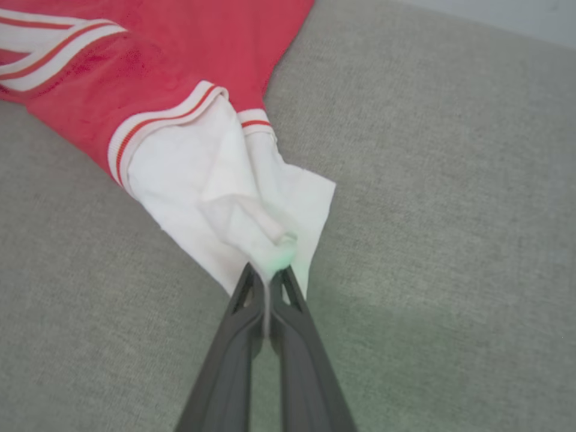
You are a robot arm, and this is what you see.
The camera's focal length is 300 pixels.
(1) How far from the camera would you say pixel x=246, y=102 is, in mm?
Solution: 166 mm
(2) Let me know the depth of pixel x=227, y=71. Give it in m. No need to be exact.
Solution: 0.18 m
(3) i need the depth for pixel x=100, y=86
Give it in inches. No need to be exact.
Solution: 6 in
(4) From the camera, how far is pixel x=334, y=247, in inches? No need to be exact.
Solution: 7 in
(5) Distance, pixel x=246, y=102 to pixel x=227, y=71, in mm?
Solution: 29 mm
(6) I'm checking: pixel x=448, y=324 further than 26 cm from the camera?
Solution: no
